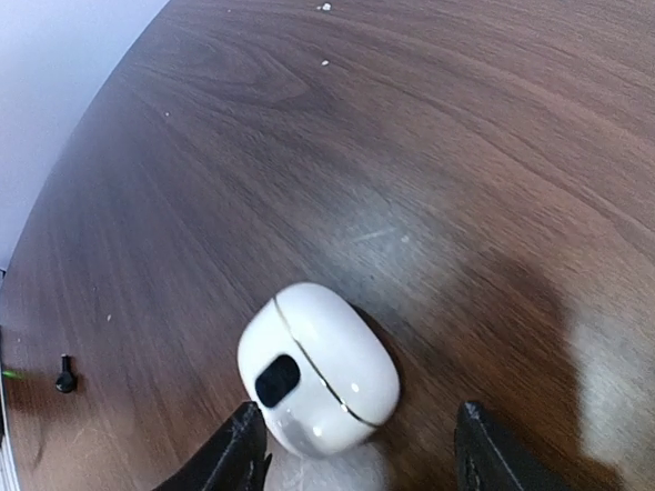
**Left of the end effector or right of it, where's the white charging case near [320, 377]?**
left

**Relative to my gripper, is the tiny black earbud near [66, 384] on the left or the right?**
left

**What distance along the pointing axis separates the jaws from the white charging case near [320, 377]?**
about 0.3 inches

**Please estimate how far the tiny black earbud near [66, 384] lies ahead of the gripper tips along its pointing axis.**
about 2.7 inches

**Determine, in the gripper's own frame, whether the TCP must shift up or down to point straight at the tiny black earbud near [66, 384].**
down

